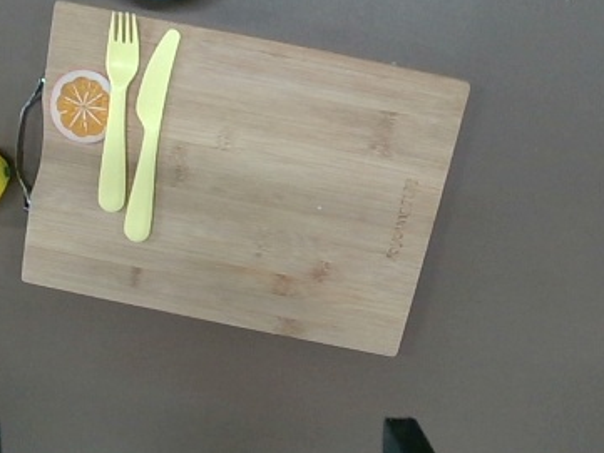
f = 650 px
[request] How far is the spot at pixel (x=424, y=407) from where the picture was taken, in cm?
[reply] about 59.8 cm
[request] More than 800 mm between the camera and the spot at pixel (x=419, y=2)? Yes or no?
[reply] no
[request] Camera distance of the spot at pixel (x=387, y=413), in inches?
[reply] about 23.5 in
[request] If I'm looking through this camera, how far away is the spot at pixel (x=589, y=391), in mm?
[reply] about 604 mm
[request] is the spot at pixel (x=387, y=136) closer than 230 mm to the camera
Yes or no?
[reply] no
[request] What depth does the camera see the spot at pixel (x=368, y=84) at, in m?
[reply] about 0.505 m
